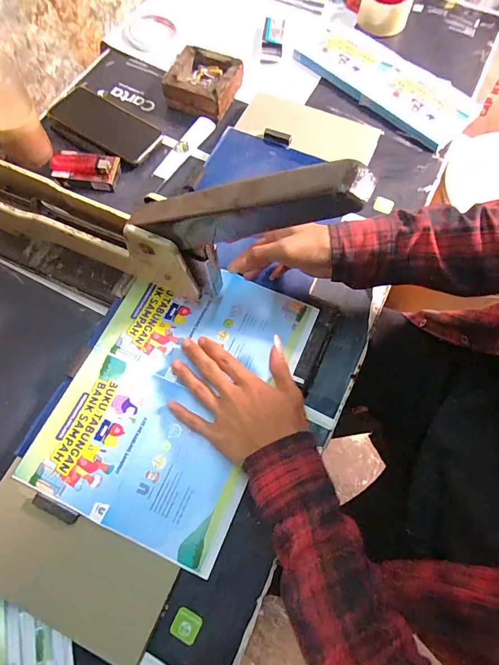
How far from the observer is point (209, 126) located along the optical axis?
1.864 feet

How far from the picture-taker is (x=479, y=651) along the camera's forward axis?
282 millimetres

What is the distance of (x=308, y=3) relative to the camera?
689mm

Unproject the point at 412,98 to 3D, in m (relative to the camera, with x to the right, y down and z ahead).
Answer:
(0.261, -0.375, 0.588)

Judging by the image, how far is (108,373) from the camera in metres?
0.412

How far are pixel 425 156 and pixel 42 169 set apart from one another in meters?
0.585

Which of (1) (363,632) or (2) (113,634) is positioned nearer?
(1) (363,632)

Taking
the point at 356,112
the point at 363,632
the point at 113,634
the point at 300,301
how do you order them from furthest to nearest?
1. the point at 356,112
2. the point at 300,301
3. the point at 113,634
4. the point at 363,632

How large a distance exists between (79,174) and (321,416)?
470 mm

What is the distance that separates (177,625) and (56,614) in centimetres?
11.0

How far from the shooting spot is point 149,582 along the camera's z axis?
0.342 metres

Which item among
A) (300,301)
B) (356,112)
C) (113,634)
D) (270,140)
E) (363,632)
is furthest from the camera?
(356,112)

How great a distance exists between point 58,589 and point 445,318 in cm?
48.4

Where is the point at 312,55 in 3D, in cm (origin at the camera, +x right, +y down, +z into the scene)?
(10.7, -47.1, 62.2)

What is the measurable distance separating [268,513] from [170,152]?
51.5 centimetres

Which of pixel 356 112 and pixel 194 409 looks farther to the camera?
pixel 356 112

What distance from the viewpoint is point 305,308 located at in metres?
0.445

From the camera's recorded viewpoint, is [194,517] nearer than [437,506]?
Yes

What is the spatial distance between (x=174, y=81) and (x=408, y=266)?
46.6 centimetres

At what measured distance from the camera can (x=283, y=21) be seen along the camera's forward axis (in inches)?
25.91

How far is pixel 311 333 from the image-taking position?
0.434 metres

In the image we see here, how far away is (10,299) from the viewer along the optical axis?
482mm

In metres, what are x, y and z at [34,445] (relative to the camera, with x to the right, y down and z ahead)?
(-0.227, 0.119, 0.388)
